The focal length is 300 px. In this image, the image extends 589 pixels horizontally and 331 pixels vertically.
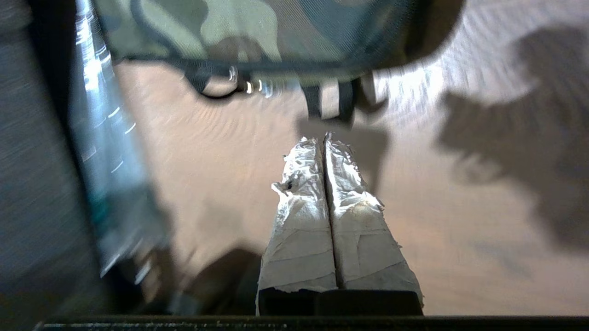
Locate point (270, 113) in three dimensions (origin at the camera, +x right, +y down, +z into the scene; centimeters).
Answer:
(-4.0, -8.5, 46.7)

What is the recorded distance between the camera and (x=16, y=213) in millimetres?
552

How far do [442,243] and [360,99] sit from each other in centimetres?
22.5

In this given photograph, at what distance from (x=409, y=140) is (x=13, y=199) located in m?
0.692

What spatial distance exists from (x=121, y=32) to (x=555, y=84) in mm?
445

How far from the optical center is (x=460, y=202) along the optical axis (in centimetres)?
37.3

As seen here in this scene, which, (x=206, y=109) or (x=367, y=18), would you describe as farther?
(x=206, y=109)

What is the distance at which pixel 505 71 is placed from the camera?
1.010 feet

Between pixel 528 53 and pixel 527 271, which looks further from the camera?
pixel 527 271

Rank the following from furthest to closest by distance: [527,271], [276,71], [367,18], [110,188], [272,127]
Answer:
[110,188] > [272,127] > [527,271] > [276,71] > [367,18]

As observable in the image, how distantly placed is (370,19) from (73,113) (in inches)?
25.32

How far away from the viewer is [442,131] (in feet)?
1.169

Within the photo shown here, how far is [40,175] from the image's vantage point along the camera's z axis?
575 millimetres

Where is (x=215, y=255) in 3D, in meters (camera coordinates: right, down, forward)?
(-0.179, 0.196, 0.662)

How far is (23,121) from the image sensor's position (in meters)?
0.537

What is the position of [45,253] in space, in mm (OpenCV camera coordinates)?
(-512, 175, 603)

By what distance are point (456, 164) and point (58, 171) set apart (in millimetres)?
719

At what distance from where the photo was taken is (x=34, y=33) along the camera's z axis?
530 mm

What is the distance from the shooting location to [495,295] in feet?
1.279

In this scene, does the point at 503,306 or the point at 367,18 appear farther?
the point at 503,306

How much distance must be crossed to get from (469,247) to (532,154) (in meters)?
0.139

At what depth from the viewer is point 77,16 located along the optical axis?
572 millimetres

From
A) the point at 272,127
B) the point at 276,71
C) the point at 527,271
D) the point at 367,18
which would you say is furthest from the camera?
the point at 272,127
